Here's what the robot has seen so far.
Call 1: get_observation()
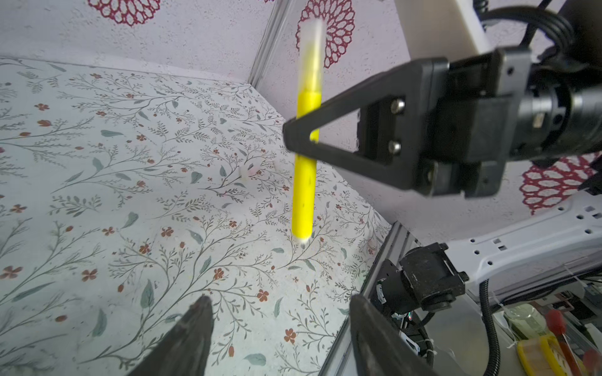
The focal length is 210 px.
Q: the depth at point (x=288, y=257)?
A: Around 389 millimeters
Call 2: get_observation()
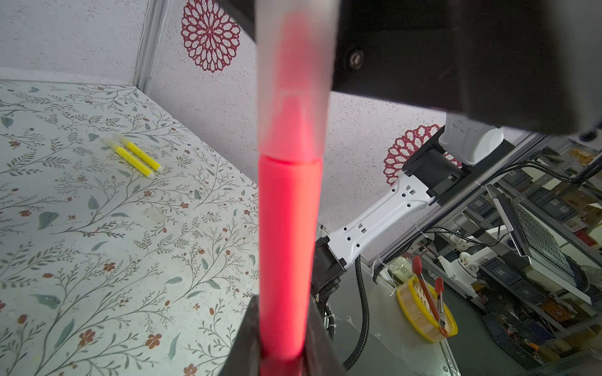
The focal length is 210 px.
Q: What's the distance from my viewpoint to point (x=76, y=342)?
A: Around 248 millimeters
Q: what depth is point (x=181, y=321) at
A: Around 321 millimeters
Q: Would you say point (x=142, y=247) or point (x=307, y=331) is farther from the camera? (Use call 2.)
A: Point (x=142, y=247)
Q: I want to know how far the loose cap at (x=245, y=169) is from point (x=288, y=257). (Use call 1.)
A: Around 209 millimeters
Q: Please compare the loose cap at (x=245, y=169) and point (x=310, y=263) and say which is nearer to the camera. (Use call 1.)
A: Point (x=310, y=263)
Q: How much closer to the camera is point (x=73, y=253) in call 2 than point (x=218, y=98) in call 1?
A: 340 millimeters
